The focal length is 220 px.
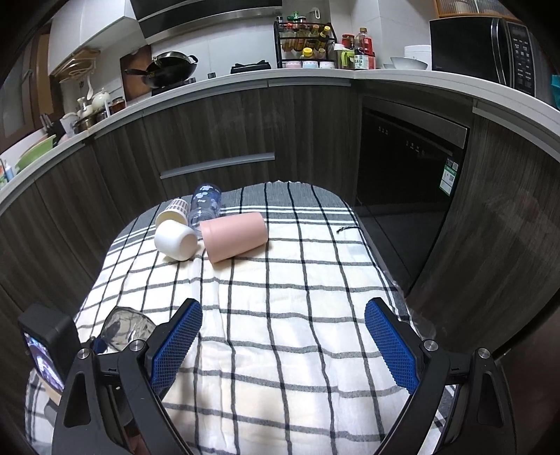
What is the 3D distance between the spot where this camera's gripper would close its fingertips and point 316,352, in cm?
14.2

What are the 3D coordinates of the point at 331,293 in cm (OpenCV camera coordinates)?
(7.0, 7.8, 30.2)

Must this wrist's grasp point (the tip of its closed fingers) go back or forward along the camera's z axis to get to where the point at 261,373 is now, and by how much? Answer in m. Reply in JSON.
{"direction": "forward", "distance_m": 0.089}

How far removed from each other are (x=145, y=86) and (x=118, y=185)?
30.84 inches

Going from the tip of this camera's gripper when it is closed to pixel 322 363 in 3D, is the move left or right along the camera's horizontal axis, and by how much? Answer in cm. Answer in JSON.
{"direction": "right", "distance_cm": 4.4}

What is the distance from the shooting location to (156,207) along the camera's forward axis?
1.809ft

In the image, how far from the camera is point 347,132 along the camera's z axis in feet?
2.908

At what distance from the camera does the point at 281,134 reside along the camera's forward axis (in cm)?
88.4

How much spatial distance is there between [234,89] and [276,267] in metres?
0.797

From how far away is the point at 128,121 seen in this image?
0.721 metres

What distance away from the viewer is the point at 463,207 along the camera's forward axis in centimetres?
35.9

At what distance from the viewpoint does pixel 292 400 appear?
19.0 centimetres

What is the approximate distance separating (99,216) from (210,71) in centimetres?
113.5

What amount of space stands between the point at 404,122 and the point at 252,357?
0.711 meters

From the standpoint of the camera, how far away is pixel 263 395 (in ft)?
0.647

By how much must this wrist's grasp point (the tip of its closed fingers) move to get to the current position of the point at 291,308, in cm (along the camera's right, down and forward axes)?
(1.0, 5.9, 15.9)

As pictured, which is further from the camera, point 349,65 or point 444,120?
point 349,65

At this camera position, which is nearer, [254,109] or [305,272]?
[305,272]

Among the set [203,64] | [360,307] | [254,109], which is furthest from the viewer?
[203,64]

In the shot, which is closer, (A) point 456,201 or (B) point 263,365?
(B) point 263,365

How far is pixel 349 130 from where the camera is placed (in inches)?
34.57

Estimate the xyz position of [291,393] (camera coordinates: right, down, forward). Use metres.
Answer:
(0.010, 0.172, 0.196)

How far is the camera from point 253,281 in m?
0.332

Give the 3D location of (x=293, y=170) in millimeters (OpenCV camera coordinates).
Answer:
(49, -336, 1005)

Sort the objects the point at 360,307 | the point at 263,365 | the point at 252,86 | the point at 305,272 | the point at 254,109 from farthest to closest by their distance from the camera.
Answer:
the point at 254,109 > the point at 252,86 > the point at 305,272 > the point at 360,307 > the point at 263,365

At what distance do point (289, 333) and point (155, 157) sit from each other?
103.1cm

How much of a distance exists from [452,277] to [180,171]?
1158 mm
